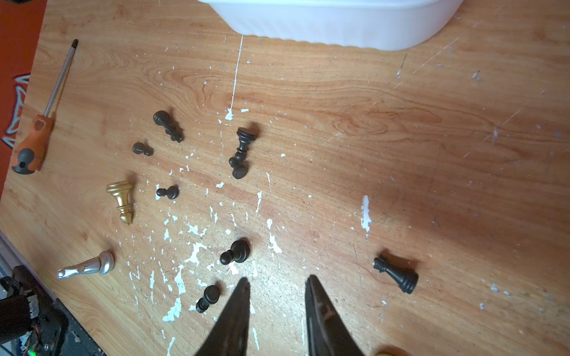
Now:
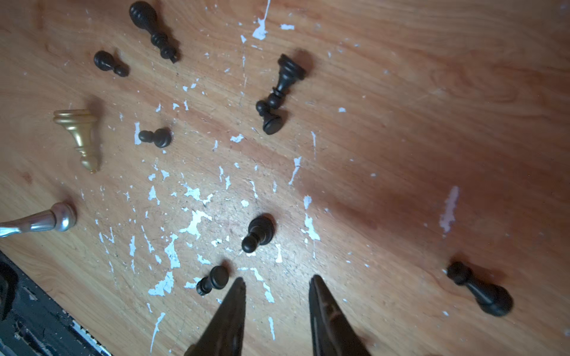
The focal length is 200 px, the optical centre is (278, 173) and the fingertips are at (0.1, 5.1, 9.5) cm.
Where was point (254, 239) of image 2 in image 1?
[229, 254]
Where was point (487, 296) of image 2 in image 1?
[399, 276]
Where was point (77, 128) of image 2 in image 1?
[119, 193]
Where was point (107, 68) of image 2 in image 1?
[139, 152]
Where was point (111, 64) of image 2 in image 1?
[142, 149]
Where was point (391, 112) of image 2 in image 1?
[313, 151]
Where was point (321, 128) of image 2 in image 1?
[272, 169]
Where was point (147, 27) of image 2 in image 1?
[163, 124]
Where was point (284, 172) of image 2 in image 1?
[252, 204]
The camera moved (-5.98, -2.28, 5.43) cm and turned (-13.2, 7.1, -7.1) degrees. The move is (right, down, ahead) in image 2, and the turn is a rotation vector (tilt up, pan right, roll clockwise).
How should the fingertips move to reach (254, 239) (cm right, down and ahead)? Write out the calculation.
In image 1: (229, 254)
Lens distortion: small
Without the rotation = (229, 254) rotated by (13.2, -7.1, 7.1) degrees = (199, 198)
Disparity in x = 199 - 254 = -55 px
Pixels from centre = 199 - 278 = -79 px
Depth = (focal length * move right - pixels from centre * move ahead) / disparity = (200 * (-5.98) - (-79) * 5.43) / (-55) = (-1196 - (-428.97)) / (-55) = -767.03 / (-55) = 13.9 cm
Right of the camera: about -1.7 cm
Down from the camera: about 4.3 cm
From the fingertips = (right, down, depth) - fingertips = (-1.7, 4.3, 13.9) - (0.1, 5.1, 9.5) = (-1.8, -0.8, 4.4) cm
If I closed now, would that point be between the fingertips? no
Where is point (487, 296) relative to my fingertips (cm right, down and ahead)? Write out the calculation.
In image 1: (399, 276)
Lens distortion: small
Without the rotation = (399, 276) rotated by (13.2, -7.1, 7.1) degrees = (350, 229)
Disparity in x = 350 - 487 = -137 px
Pixels from centre = 350 - 278 = 72 px
Depth = (focal length * move right - pixels from centre * move ahead) / disparity = (200 * (-5.98) - 72 * 5.43) / (-137) = (-1196 - 390.96) / (-137) = -1586.96 / (-137) = 11.6 cm
Right of the camera: about 12.1 cm
Down from the camera: about 6.7 cm
From the fingertips = (right, down, depth) - fingertips = (12.1, 6.7, 11.6) - (0.1, 5.1, 9.5) = (12.0, 1.6, 2.1) cm
If I closed now, would that point be between the fingertips? no
